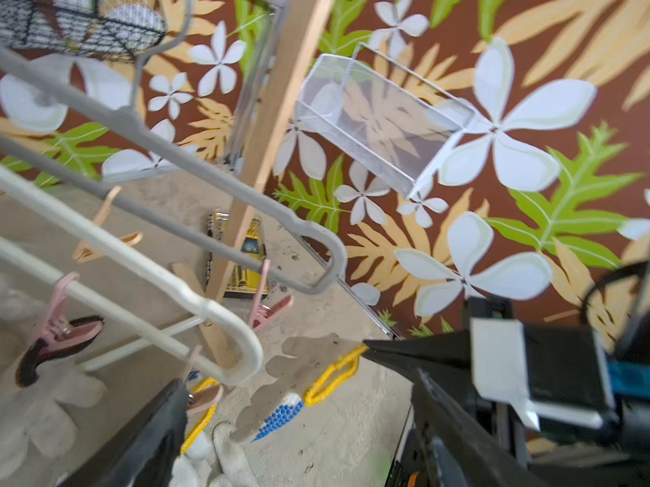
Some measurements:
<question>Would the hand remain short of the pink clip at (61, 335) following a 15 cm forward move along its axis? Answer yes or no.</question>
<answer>no</answer>
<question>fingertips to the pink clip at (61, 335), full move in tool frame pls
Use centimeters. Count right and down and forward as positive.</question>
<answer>[-16.8, 5.3, 7.8]</answer>
